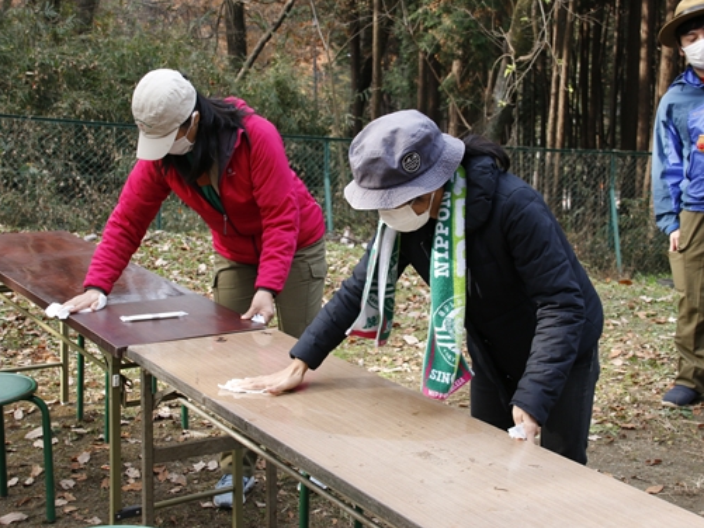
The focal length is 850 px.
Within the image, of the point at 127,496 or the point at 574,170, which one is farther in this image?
the point at 574,170

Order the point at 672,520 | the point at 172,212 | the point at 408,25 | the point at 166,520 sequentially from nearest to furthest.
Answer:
1. the point at 672,520
2. the point at 166,520
3. the point at 172,212
4. the point at 408,25

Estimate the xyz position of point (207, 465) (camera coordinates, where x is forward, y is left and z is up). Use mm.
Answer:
(4488, 758, -1057)

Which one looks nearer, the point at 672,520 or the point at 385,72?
the point at 672,520

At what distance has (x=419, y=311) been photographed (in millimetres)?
7627

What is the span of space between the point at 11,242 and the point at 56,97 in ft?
21.9

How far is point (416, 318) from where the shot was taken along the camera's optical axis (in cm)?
742

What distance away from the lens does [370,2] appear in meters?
15.9

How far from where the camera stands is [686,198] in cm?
472

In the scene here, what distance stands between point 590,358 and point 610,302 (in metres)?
5.61

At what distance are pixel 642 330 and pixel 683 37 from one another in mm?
3078

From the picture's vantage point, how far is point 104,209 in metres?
9.97

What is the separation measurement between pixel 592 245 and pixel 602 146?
20.2ft

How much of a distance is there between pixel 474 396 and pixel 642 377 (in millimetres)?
3231

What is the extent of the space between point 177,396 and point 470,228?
1.46 metres

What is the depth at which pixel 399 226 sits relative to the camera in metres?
2.37

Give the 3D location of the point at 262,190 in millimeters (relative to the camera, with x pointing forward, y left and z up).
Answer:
(3365, 355, 291)

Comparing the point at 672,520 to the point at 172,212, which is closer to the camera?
the point at 672,520

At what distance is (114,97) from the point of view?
37.3ft

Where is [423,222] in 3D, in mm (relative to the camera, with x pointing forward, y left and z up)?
(2366, -200, 116)

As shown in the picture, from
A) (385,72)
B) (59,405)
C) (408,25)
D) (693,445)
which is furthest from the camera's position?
(385,72)

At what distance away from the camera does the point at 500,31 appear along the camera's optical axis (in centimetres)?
1264

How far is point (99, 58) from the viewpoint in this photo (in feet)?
37.4
